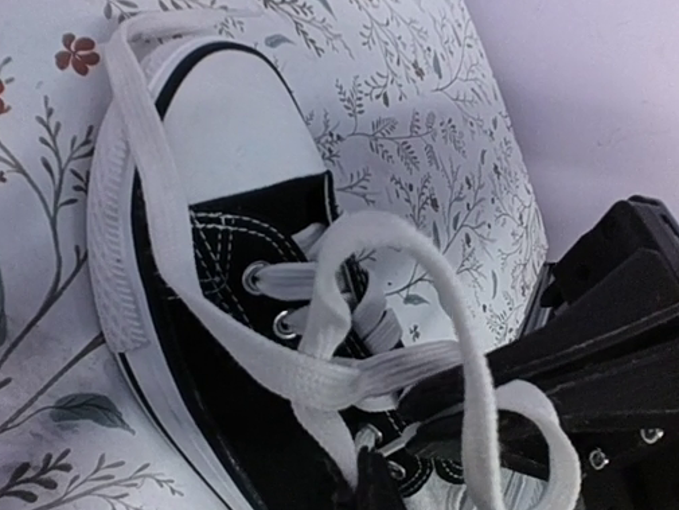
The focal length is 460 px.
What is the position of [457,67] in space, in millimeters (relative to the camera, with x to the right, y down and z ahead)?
(119, -189, 428)

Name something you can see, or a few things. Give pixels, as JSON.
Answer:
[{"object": "white lace", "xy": [331, 380]}]

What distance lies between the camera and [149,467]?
124 millimetres

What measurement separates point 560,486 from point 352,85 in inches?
9.36

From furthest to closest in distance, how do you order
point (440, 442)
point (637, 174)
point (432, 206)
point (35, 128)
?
point (637, 174)
point (432, 206)
point (35, 128)
point (440, 442)

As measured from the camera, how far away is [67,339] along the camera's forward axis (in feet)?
0.373

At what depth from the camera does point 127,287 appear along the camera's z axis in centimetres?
10.9

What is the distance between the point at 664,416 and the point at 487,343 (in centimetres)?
27.0

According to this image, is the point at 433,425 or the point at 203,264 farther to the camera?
the point at 203,264

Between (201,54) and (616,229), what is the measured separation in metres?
0.135

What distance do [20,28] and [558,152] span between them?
24.70 inches

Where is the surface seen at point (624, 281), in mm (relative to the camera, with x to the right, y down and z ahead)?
(73, 7, 102)

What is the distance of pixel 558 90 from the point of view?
0.547 m

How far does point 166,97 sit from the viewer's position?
0.369 feet

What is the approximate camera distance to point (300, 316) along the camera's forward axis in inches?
5.19

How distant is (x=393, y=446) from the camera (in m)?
0.139

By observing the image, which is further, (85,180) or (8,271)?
(85,180)

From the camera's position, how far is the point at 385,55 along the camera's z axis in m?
0.302
